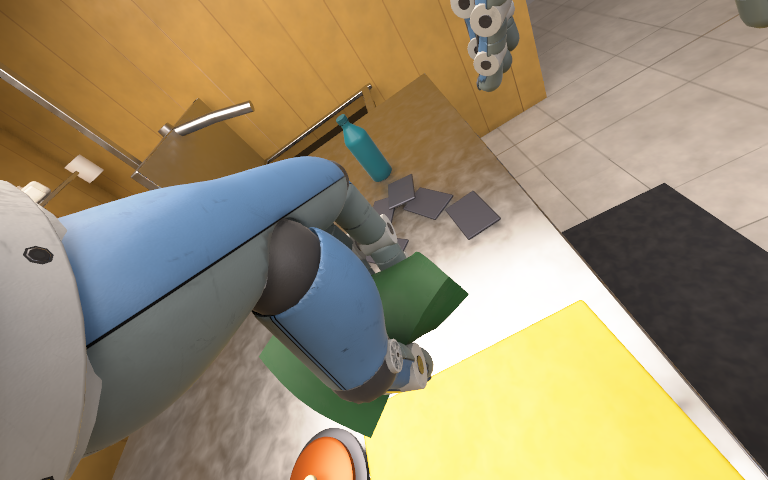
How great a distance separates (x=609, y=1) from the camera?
8.490 ft

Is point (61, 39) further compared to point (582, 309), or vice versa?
point (61, 39)

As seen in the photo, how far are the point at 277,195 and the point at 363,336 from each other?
0.069 metres

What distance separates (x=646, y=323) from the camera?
1214 mm

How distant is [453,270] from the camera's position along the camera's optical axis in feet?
2.579

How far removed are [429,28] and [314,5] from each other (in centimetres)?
69.3

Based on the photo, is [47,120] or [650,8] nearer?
[47,120]

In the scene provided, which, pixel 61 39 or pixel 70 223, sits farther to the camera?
pixel 61 39

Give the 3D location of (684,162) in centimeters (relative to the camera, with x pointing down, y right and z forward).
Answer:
(-37.8, 146.6, 150.1)

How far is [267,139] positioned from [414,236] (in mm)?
1737

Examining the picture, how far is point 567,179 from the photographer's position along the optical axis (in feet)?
5.914

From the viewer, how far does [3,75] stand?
1.273 metres

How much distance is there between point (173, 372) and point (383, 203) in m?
1.043

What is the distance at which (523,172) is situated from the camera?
6.606 ft

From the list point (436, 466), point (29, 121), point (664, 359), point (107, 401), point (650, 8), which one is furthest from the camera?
point (650, 8)

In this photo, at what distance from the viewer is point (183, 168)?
4.959ft

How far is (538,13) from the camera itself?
311.6 centimetres

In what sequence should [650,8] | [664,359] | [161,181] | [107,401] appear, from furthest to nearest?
1. [650,8]
2. [161,181]
3. [664,359]
4. [107,401]

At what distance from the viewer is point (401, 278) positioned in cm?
21.3

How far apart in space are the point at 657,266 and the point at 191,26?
8.614 feet

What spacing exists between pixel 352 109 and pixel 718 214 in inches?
79.46

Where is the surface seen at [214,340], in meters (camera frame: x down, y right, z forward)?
(0.028, -0.046, 0.084)

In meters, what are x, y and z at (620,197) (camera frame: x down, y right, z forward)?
(-0.217, 1.208, 1.571)
